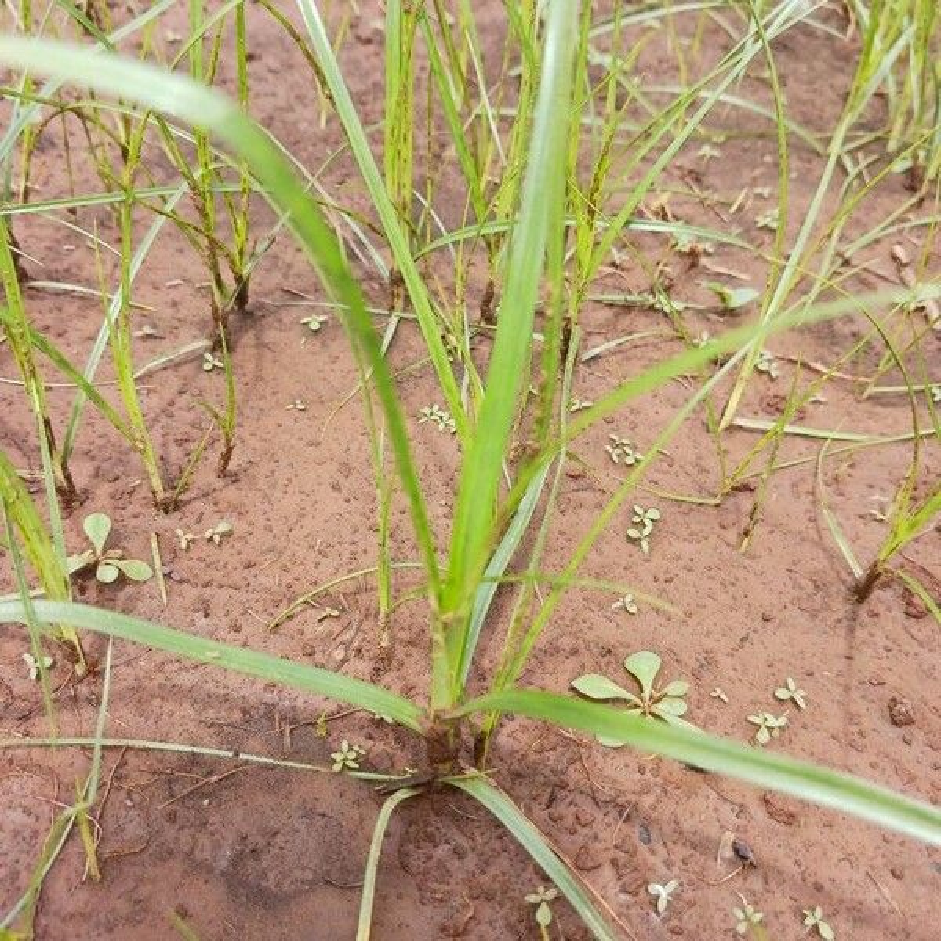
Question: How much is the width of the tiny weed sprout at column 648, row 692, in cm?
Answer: 2.4 cm

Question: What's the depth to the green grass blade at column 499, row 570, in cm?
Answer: 27.0 cm

